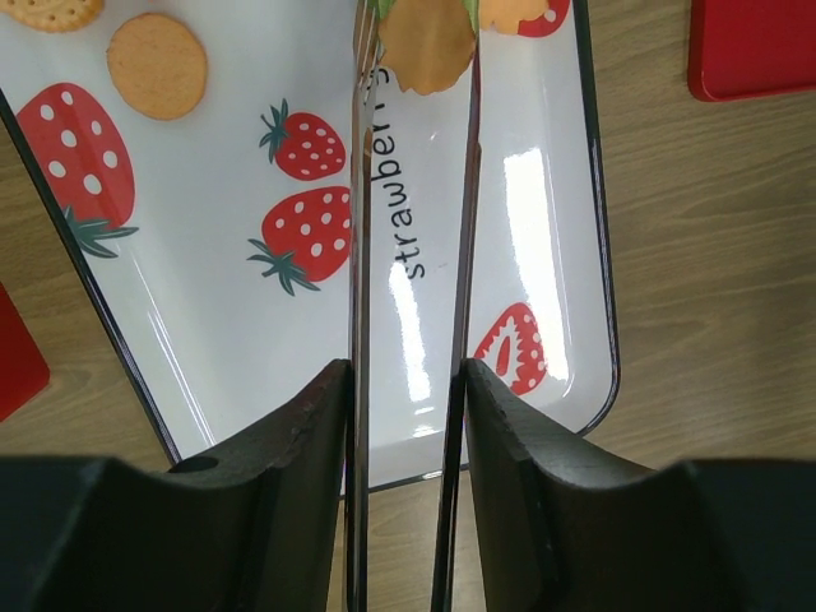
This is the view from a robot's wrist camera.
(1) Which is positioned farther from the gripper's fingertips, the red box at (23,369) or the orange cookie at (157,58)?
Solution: the red box
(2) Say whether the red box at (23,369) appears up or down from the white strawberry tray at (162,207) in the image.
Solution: down
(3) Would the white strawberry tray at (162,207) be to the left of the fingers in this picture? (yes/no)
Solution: yes
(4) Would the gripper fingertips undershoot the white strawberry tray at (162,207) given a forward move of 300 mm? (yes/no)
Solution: no
